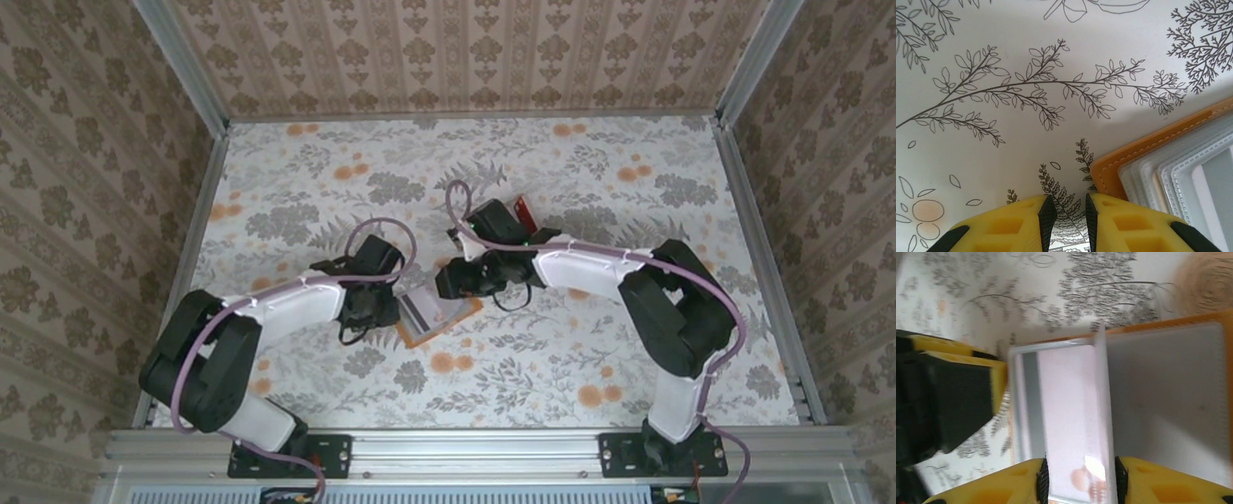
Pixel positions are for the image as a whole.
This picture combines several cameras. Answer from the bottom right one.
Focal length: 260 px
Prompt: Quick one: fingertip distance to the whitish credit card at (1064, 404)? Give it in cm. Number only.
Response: 5.4

